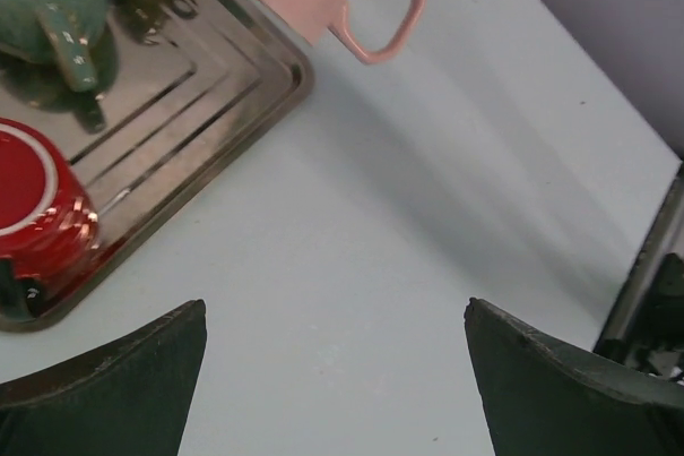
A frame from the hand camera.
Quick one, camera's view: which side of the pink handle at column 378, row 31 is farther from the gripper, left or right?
Right.
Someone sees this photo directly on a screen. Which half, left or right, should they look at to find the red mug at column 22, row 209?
Left.
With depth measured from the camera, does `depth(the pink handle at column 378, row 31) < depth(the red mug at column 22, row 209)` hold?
No.
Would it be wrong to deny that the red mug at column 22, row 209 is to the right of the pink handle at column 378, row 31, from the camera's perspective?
No.
